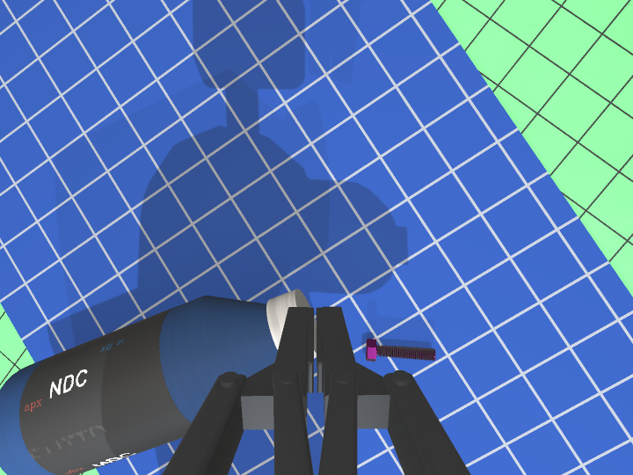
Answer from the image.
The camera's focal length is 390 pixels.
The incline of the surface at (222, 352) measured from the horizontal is 30 degrees.
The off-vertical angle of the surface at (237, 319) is 38 degrees.
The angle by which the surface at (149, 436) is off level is 39 degrees.
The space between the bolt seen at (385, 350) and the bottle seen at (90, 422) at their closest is 0.023 m.
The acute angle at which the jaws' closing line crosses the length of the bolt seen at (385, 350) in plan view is 2 degrees.
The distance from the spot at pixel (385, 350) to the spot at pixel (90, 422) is 0.126 m.
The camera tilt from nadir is 7 degrees.
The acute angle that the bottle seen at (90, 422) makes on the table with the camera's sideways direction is 22 degrees.
